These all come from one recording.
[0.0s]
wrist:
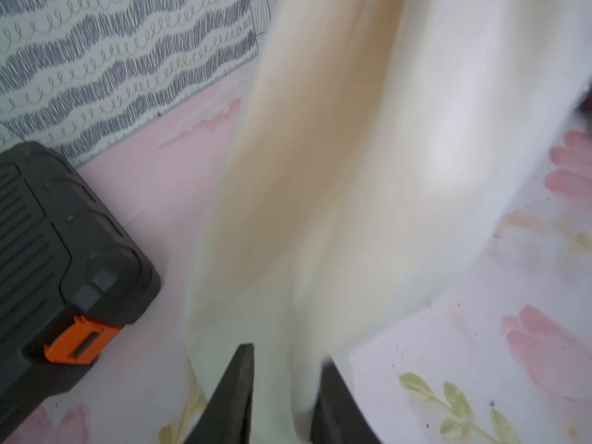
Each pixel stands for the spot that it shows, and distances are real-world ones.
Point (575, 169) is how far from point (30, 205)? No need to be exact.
60 centimeters.

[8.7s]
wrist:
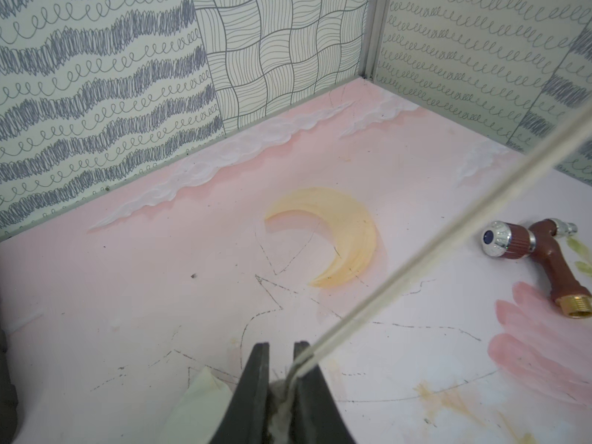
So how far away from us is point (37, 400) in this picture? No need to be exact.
23 centimeters.

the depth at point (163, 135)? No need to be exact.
43 centimeters.

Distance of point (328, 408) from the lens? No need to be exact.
7 centimeters.

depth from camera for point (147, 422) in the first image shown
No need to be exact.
22 centimeters.

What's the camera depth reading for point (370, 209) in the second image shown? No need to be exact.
36 centimeters.

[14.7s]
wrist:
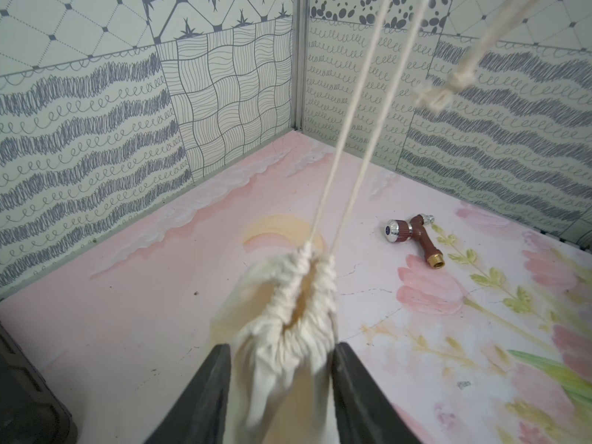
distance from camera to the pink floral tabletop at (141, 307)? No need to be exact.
37 centimeters.

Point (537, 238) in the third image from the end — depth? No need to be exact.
27 centimeters.

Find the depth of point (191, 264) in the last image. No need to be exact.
43 centimeters.

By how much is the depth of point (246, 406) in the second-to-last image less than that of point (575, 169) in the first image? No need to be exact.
23 centimeters.

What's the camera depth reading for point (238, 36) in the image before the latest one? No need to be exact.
41 centimeters.

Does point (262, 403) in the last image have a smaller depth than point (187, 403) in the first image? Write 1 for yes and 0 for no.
1

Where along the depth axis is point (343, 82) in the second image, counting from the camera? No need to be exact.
62 centimeters.

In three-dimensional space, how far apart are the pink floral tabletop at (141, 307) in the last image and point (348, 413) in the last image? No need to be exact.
39 centimeters.

